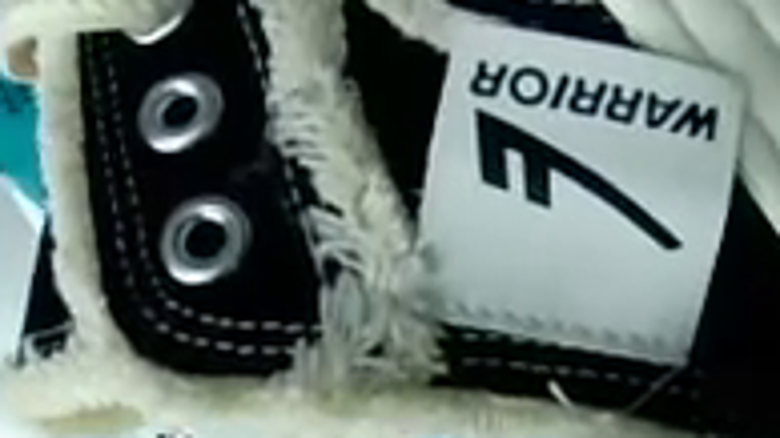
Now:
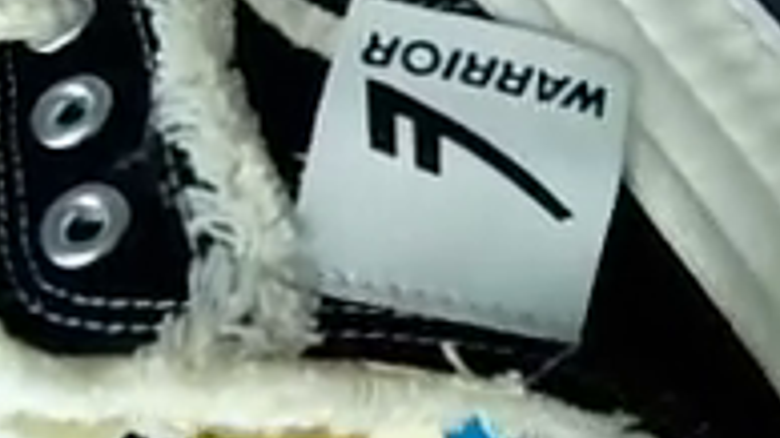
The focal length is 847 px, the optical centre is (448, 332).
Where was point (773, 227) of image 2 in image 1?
out of view
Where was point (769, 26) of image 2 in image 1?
out of view
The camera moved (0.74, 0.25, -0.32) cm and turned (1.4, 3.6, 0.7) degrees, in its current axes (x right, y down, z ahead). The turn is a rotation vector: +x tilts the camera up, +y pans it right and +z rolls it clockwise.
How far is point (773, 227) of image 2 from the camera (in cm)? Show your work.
Match in image 1: out of view, so can't triangulate
Depth by eye ≈ 9.9 cm
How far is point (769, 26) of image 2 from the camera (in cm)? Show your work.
Match in image 1: out of view, so can't triangulate
Depth by eye ≈ 10.4 cm
